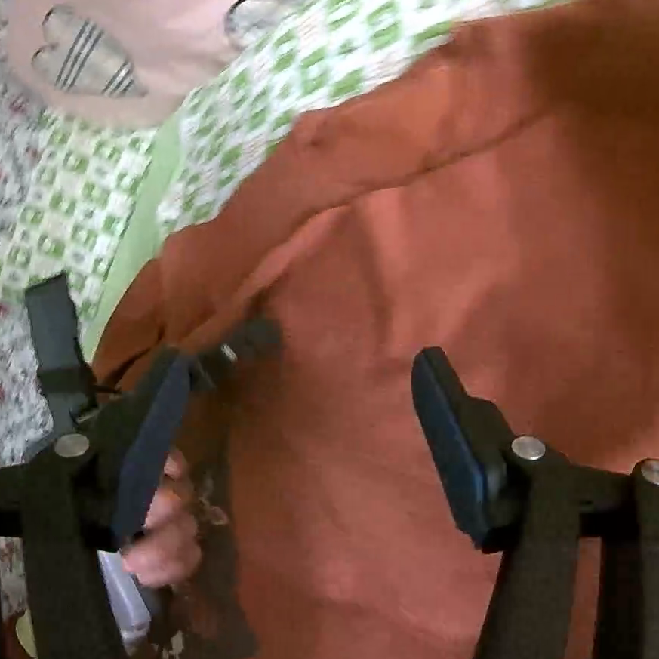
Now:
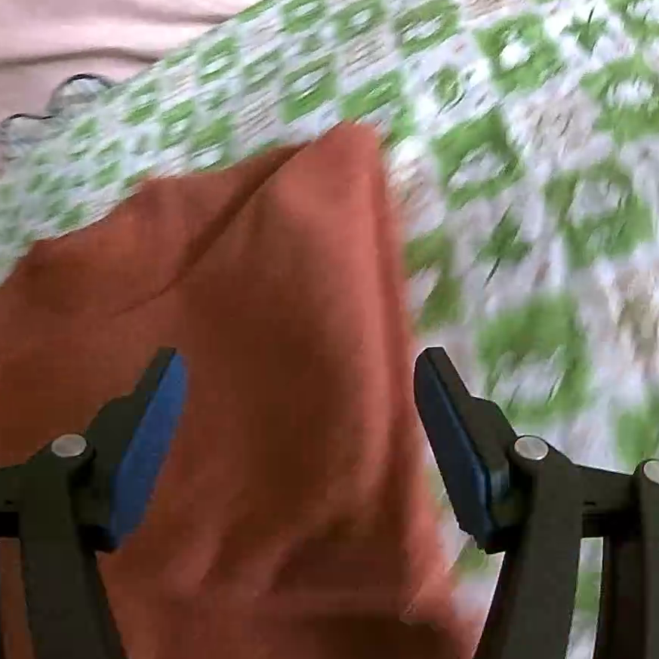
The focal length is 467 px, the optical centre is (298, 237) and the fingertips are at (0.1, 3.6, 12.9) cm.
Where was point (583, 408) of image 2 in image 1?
out of view
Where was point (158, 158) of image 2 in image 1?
[455, 8]
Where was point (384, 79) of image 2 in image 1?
out of view
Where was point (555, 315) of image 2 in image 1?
out of view
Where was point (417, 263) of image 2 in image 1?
out of view
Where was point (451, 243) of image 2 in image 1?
out of view
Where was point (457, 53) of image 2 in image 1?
out of view
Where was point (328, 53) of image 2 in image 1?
out of view
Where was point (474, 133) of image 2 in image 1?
out of view
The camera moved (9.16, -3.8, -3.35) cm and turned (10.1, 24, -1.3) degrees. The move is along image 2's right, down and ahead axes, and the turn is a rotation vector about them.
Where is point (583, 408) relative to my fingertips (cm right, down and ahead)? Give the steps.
Same point in image 1: out of view, so can't triangulate
Estimated depth ≈ 12.3 cm
Right of the camera ≈ 9.2 cm
Down from the camera ≈ 5.6 cm
Offset = (right, down, depth) − fingertips = (9.2, 5.6, 12.3) − (0.1, 3.6, 12.9) = (9.1, 2.0, -0.6) cm
Between the fingers? no
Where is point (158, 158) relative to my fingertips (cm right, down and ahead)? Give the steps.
Same point in image 1: (455, 8)
Lens distortion: too large to triangulate
Estimated depth ≈ 34.6 cm
Right of the camera ≈ -10.8 cm
Down from the camera ≈ -6.1 cm
Offset = (right, down, depth) − fingertips = (-10.8, -6.1, 34.6) − (0.1, 3.6, 12.9) = (-10.9, -9.7, 21.7) cm
Between the fingers? no
